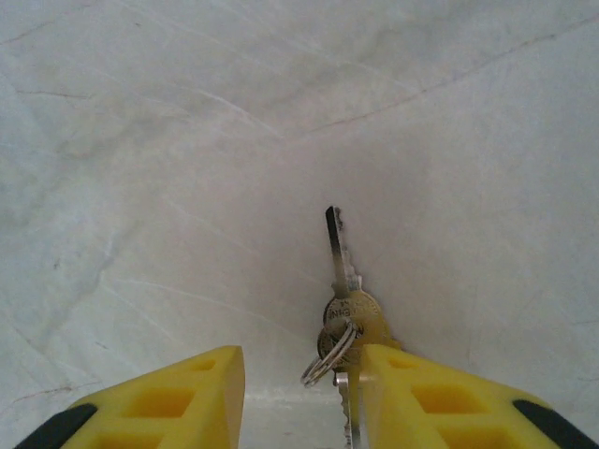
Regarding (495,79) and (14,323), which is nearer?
(495,79)

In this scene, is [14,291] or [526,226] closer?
[526,226]

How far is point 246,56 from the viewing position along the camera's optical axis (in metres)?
0.10

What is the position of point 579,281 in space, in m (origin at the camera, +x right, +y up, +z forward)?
(0.073, -0.014, 0.094)

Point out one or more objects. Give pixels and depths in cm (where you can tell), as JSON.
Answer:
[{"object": "marble table", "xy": [140, 140], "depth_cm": 11.1}, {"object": "key", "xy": [341, 257], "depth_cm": 10.4}, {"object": "small ring", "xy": [327, 359]}]

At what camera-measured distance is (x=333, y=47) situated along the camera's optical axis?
0.318 ft

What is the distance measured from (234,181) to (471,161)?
2.54 inches

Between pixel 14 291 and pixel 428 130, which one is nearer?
pixel 428 130

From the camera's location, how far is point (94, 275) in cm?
12.1

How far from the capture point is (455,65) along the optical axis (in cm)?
9.2

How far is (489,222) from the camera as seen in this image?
3.77 inches

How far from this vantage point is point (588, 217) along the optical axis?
3.59 inches

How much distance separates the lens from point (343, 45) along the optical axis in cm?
9.6

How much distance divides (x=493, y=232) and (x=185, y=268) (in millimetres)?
89

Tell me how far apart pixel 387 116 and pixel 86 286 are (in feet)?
0.36

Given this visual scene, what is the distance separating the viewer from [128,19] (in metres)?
0.11

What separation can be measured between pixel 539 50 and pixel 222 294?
0.11 meters

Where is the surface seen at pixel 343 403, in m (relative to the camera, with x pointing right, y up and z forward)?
(0.014, -0.052, 0.108)
